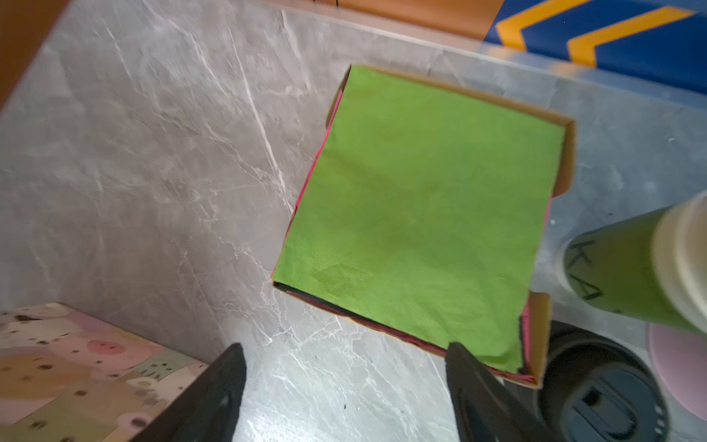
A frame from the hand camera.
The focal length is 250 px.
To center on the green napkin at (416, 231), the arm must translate right.
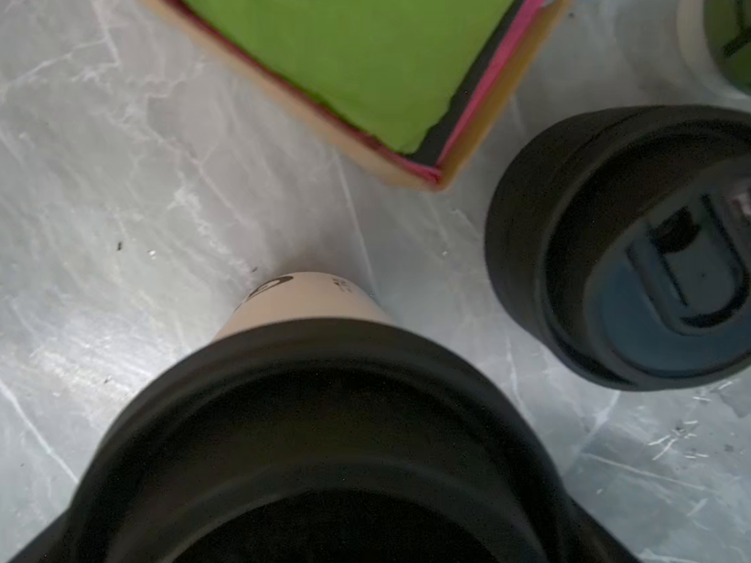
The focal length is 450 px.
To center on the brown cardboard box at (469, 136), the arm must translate right.
